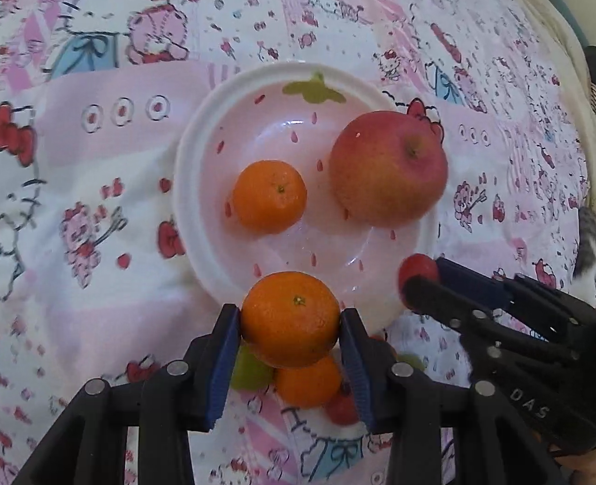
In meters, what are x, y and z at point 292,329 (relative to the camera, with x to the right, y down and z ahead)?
(-0.002, 0.033, 0.105)

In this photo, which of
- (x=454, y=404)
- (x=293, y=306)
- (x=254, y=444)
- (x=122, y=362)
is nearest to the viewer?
(x=454, y=404)

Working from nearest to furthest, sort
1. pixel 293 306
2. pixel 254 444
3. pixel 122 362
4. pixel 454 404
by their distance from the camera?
pixel 454 404 → pixel 293 306 → pixel 122 362 → pixel 254 444

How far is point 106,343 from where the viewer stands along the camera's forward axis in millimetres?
126

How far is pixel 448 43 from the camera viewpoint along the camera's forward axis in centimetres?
25.2

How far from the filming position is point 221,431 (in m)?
0.156

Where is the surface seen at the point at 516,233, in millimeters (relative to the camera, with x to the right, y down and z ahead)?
(265, -11, 273)

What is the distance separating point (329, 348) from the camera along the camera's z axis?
0.371ft

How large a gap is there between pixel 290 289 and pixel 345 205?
3.71 inches

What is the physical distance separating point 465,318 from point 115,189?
0.202m

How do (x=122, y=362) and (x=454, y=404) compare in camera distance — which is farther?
(x=122, y=362)

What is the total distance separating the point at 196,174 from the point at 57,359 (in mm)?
141

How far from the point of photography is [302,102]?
7.59 inches

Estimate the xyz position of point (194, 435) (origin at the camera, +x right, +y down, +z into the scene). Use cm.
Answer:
(-6.7, 12.7, 14.8)

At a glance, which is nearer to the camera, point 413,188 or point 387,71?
point 413,188

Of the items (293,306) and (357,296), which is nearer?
(293,306)

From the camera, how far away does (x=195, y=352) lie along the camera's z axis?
0.083 metres

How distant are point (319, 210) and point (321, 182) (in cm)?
2.1

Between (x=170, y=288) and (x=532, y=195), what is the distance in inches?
16.82

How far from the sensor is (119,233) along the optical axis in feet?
0.472

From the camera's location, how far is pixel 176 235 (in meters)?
0.155

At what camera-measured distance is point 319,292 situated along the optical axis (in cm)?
11.5

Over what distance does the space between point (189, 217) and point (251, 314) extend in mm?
68
